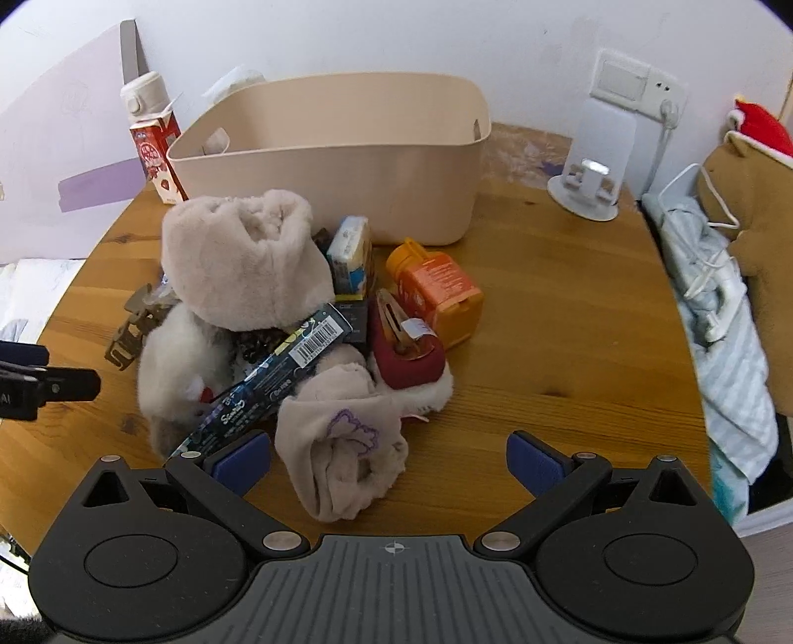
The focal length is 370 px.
[request] Which direction, right or left from the camera's perspective, does the pink plush hat travel if someone pushes it directly away from the red pouch?
[A] left
[B] right
[reply] [A] left
[request] If the red pouch stays put and the pink plush hat is nudged sideways toward it, is the pink plush hat nudged left or right?
[A] right
[B] left
[reply] [A] right
[request] Is the strip of image to the left of the white phone stand at (593, 174) wider than the strip to its right?
[A] yes
[B] no
[reply] [A] yes
